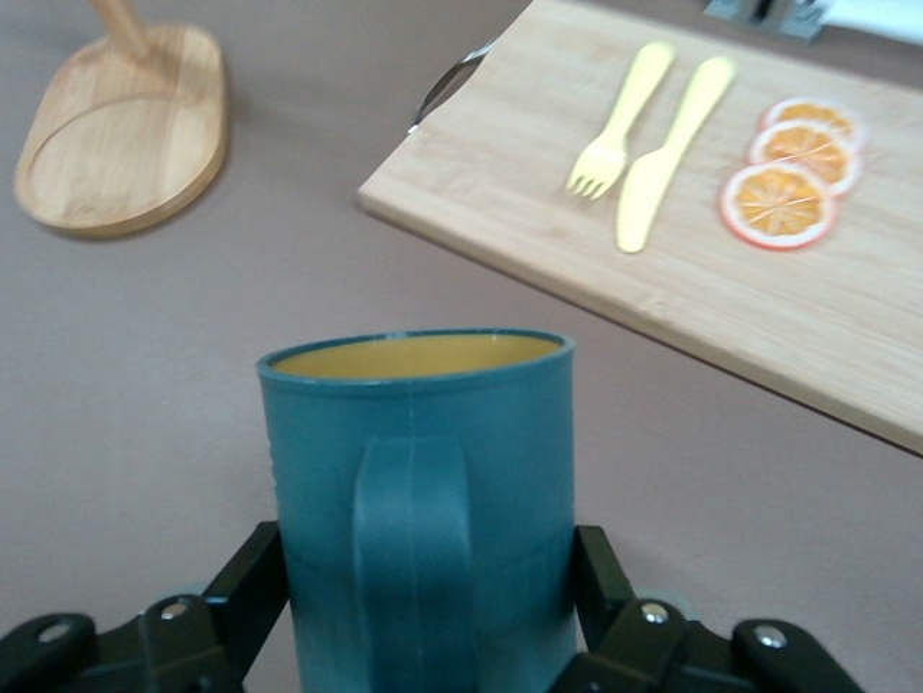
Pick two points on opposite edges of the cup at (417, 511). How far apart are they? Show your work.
Real size ≈ 6.9 cm
Edge pixels: (279, 512), (573, 510)
Apparent size = √((573 - 279)² + (512 - 510)²) = 294 px
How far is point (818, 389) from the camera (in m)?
0.258
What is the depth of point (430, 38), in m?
0.436
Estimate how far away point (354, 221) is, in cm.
34.6
